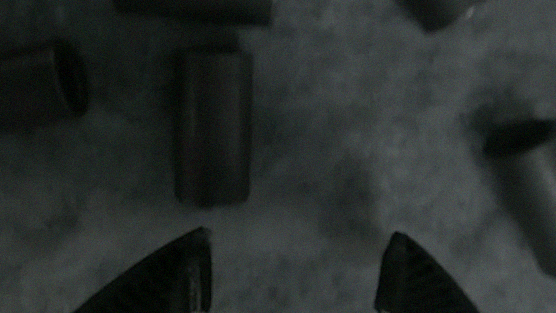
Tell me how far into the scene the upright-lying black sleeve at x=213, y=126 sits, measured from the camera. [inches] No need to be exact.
Around 5in
